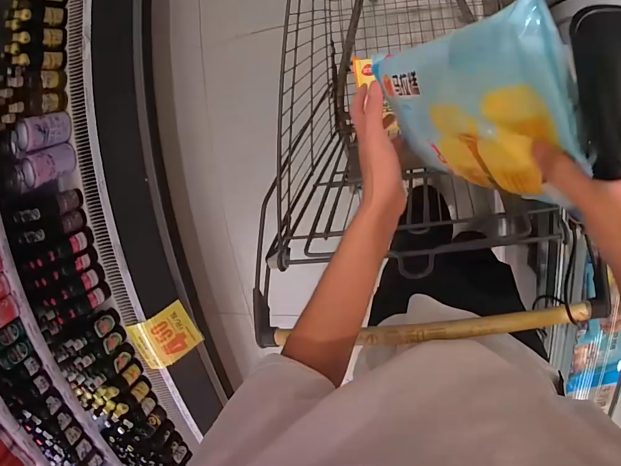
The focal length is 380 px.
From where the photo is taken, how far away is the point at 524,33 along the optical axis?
0.15 meters

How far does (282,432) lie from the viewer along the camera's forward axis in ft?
0.85

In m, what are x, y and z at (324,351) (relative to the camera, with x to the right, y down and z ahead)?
(0.010, 0.121, 0.379)

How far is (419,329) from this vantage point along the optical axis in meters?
0.49

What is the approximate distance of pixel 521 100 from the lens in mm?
189

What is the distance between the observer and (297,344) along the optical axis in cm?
39.7

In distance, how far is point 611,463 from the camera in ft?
0.63

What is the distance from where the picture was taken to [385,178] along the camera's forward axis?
0.37 metres

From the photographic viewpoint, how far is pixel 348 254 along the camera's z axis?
0.39 m

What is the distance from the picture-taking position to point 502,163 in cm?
24.2

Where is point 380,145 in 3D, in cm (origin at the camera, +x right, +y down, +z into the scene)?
(6.8, -8.6, 36.5)

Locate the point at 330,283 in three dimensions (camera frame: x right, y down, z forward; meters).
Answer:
(0.019, 0.052, 0.393)
